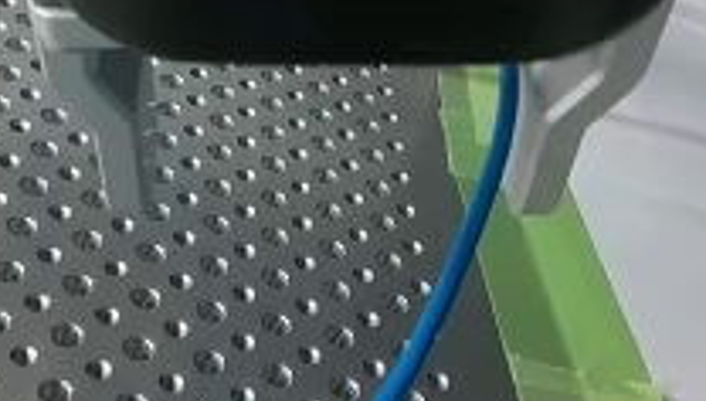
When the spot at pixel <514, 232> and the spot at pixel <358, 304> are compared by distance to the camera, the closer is the spot at pixel <358, 304>.
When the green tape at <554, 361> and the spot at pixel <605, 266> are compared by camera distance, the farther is the spot at pixel <605, 266>.
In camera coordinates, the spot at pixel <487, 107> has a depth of 45.8 cm.
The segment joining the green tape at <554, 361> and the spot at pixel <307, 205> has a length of 9.6 cm.
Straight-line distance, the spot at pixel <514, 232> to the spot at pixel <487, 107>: 8.8 cm.
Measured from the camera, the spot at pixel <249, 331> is 30.3 cm away.
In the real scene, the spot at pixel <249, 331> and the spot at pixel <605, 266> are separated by 15.3 cm, point to point.
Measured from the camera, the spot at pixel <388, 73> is 45.1 cm away.
